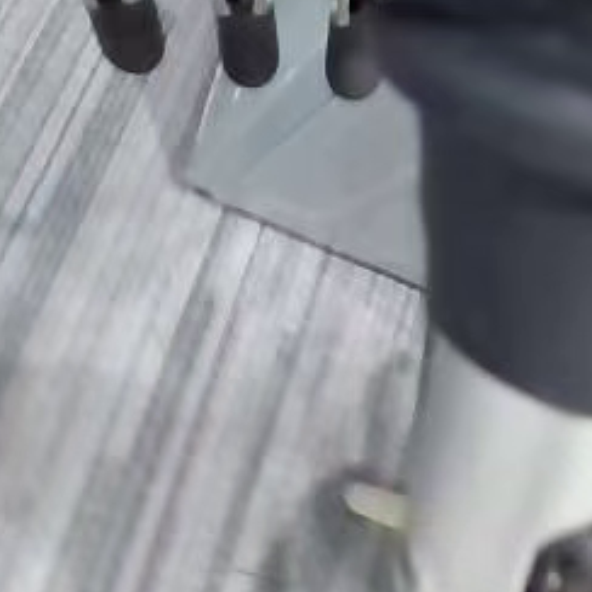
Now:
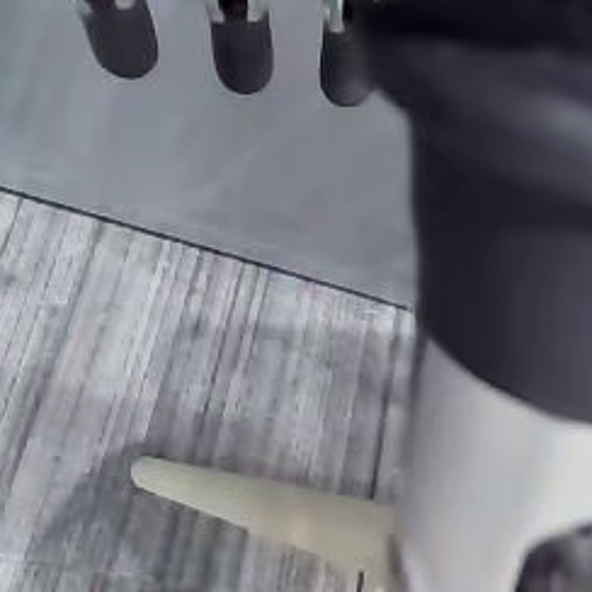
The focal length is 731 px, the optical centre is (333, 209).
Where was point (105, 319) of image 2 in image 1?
[330, 348]
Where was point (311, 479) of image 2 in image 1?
hidden
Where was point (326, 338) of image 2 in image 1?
hidden
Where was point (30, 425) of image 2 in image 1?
[265, 444]
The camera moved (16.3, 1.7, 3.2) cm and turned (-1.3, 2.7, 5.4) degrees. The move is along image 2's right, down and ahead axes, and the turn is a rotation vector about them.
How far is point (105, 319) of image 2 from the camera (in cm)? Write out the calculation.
In image 1: (330, 348)
Lens distortion: small
With the camera's turn undone = (330, 348) rotated by (1.3, -2.7, -5.4) degrees = (308, 332)
Parallax in x = 308 - 105 = 203 px
Pixels from centre = 308 - 333 = -25 px
Depth = (focal length * move right - pixels from centre * move ahead) / parallax = (731 * 16.3 - (-25) * 3.2) / 203 = (11915.3 - (-80)) / 203 = 11995.3 / 203 = 59.1 cm
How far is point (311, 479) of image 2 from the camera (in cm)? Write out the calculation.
In image 1: hidden, so can't triangulate
Estimated depth ≈ 64.1 cm
